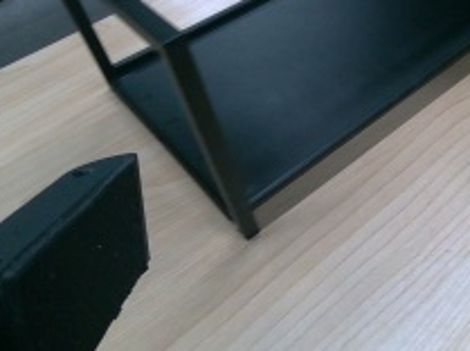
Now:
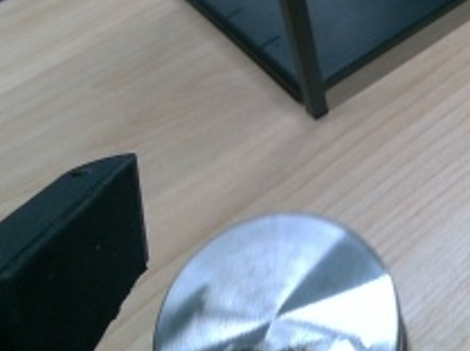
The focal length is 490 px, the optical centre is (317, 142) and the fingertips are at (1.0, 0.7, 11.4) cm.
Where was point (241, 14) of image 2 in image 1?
[176, 124]
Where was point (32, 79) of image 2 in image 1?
out of view
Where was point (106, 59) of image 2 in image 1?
[39, 170]
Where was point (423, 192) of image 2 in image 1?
[352, 321]
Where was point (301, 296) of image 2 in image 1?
out of view
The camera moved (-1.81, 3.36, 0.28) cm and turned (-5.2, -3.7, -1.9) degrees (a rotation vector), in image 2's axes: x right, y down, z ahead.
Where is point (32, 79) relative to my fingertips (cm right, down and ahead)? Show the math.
Match in image 1: out of view, so can't triangulate
Depth ≈ 28.7 cm
Right of the camera = (x - centre x) * depth / focal length = (32 - 317) * 28.7 / 490 = -16.7 cm
Down from the camera = (y - centre y) * depth / focal length = (79 - 142) * 28.7 / 490 = -3.7 cm
Offset = (right, down, depth) - fingertips = (-16.7, -3.7, 28.7) - (1.0, 0.7, 11.4) = (-17.7, -4.4, 17.3) cm
Would the fingertips close on that exact spot? no
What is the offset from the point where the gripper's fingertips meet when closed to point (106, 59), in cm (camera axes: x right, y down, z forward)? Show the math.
Match in image 1: (39, 170)
Lens distortion: small
Corrected for the turn = (39, 170) rotated by (5.2, 3.7, 1.9) degrees = (79, 117)
Parallax in y = 117 - 59 = 58 px
Pixels from centre = 117 - 142 = -25 px
Depth = (focal length * move down - pixels from centre * move ahead) / parallax = (490 * 3.36 - (-25) * 0.28) / 58 = (1646.4 - (-7)) / 58 = 1653.4 / 58 = 28.5 cm
Right of the camera = (x - centre x) * depth / focal length = (106 - 317) * 28.5 / 490 = -12.3 cm
Down from the camera = (y - centre y) * depth / focal length = (59 - 142) * 28.5 / 490 = -4.8 cm
Offset = (right, down, depth) - fingertips = (-12.3, -4.8, 28.5) - (1.0, 0.7, 11.4) = (-13.3, -5.5, 17.1) cm
Would the fingertips close on that exact spot? no
